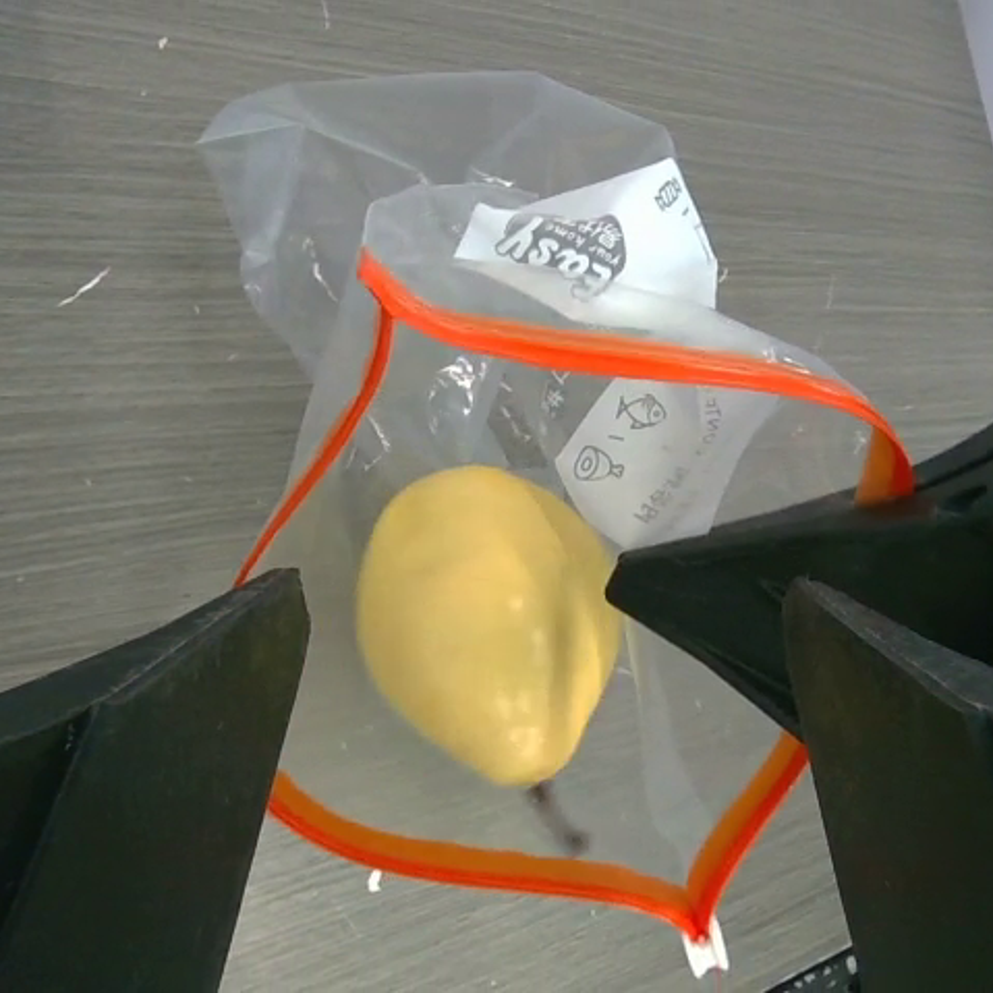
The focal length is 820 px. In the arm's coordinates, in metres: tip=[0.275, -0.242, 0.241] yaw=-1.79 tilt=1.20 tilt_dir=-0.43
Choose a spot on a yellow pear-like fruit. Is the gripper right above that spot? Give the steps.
Yellow pear-like fruit: pixel (488, 629)
Where the gripper would land: (398, 630)
Gap right in the picture ≈ 0.019 m
Gap up in the picture ≈ 0.000 m
Picture right, in the arm's axes = (cos(yaw), sin(yaw)) = (cos(-1.79), sin(-1.79)) = (-0.217, -0.976)
Picture up, in the arm's axes = (-sin(yaw), cos(yaw)) = (0.976, -0.217)
Move = gap right × picture right + gap up × picture up = 0.019 × (-0.217, -0.976) + 0.000 × (0.976, -0.217) = (-0.004, -0.019) m
New position = tip + move = (0.275, -0.242) + (-0.004, -0.019) = (0.271, -0.261) m
Length of the move = √((-0.004)² + (-0.019)²) = 0.019 m
Lined up (within 0.02 m)? 0.019 < 0.02, so yes
